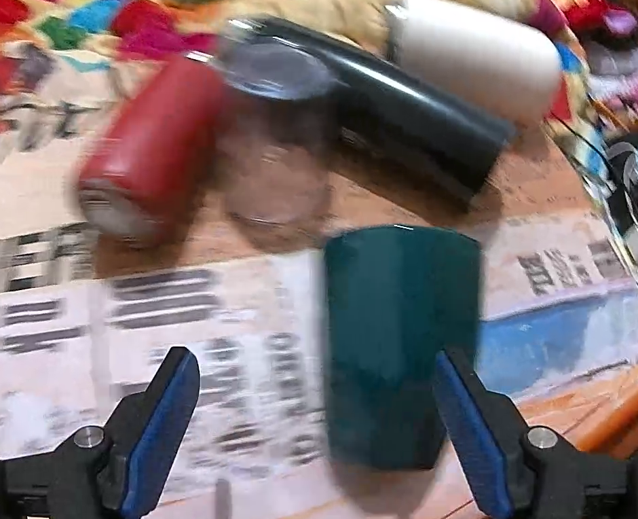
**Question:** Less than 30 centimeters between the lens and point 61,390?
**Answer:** yep

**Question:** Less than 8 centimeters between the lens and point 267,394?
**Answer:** nope

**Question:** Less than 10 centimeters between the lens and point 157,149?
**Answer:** nope

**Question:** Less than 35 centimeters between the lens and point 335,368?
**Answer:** yep

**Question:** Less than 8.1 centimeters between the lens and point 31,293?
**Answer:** nope

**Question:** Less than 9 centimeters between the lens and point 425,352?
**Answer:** nope

